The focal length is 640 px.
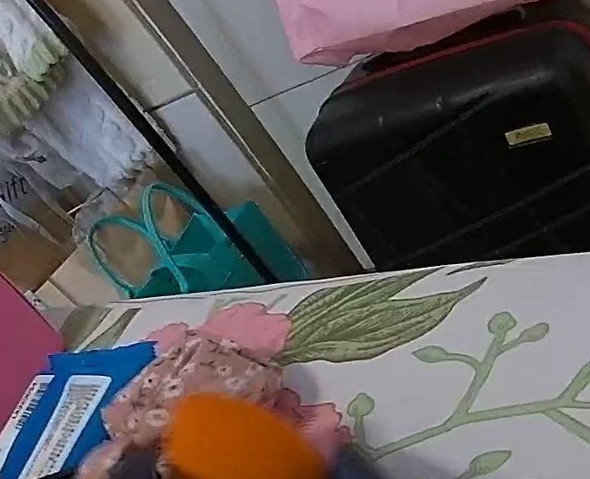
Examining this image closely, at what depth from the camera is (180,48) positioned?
3.821 ft

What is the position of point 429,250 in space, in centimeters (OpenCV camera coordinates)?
(15.9, 1.2, 75.3)

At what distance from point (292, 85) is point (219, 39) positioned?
132 mm

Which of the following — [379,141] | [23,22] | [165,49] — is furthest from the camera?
[165,49]

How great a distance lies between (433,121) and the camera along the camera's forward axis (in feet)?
2.13

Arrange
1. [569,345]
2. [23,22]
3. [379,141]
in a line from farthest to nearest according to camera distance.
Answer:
[23,22], [379,141], [569,345]

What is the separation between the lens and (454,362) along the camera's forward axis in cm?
17.9

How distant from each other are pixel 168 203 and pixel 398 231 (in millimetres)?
611

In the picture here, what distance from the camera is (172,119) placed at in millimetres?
1268

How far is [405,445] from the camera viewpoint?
16.4 cm

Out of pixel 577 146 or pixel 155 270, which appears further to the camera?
pixel 155 270

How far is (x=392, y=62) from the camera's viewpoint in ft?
2.44

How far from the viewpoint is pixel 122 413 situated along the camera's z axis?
0.17 m

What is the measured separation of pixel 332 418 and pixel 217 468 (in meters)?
0.07

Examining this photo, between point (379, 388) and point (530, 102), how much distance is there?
1.587 ft

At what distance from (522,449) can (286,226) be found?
1128 mm

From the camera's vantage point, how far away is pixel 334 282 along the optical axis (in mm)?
240

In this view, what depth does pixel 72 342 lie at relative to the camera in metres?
0.33

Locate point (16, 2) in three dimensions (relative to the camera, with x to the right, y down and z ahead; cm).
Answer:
(-47.1, -42.7, 99.9)

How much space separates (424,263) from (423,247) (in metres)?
0.03

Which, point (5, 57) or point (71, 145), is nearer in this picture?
point (5, 57)

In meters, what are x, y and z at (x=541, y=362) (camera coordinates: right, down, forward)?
(0.066, 0.031, 0.161)

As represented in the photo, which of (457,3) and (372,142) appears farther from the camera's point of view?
(372,142)
